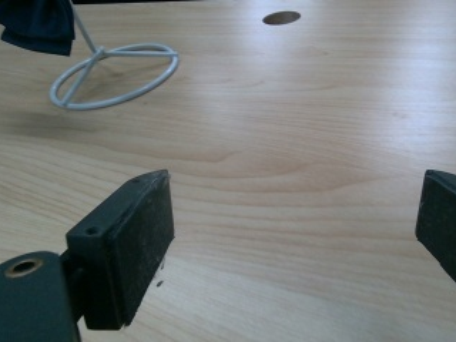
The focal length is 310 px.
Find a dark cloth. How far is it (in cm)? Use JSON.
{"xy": [36, 20], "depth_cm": 21.5}
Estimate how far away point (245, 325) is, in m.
0.136
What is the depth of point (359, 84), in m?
0.262
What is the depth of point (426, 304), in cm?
13.3
